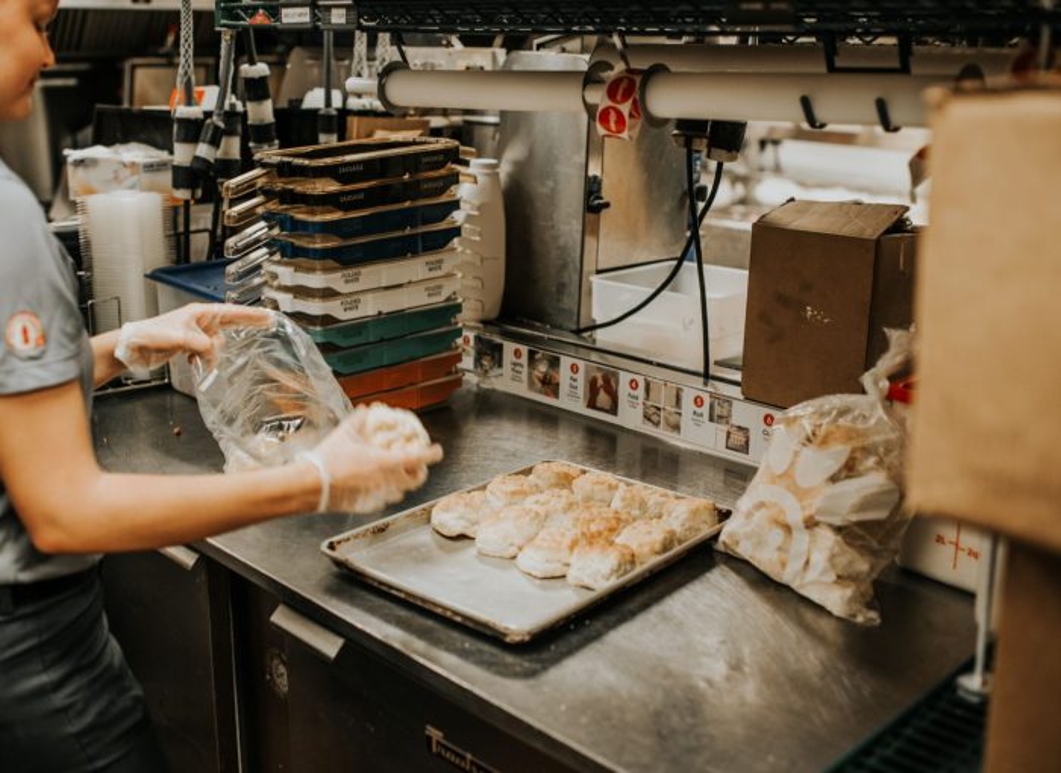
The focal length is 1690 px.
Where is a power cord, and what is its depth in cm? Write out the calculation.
Position in the image: (697, 262)
Edges: (688, 138), (707, 381)
Size in the image = √((707 − 688)² + (381 − 138)²) = 244 px
Physical size ≈ 40.0 cm
Depth = focal length × physical size ÷ size in the image = 1690 × 40.0 ÷ 244 = 277.0 cm
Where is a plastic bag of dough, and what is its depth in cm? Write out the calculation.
Position in the image: (828, 494)
Edges: (798, 591), (888, 331)
Size in the image = √((888 − 798)² + (591 − 331)²) = 275 px
Physical size ≈ 36.7 cm
Depth = focal length × physical size ÷ size in the image = 1690 × 36.7 ÷ 275 = 225.5 cm
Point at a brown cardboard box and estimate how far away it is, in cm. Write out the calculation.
Position in the image: (823, 297)
Edges: (770, 403), (869, 205)
Size in the image = √((869 − 770)² + (403 − 205)²) = 221 px
Physical size ≈ 33.1 cm
Depth = focal length × physical size ÷ size in the image = 1690 × 33.1 ÷ 221 = 253.1 cm
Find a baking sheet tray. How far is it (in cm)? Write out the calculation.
Position in the image: (473, 575)
Edges: (325, 553), (710, 538)
Size in the image = √((710 − 325)² + (553 − 538)²) = 385 px
Physical size ≈ 52.0 cm
Depth = focal length × physical size ÷ size in the image = 1690 × 52.0 ÷ 385 = 228.3 cm
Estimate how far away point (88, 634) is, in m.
2.198
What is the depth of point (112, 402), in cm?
306.4
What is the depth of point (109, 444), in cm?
283.0
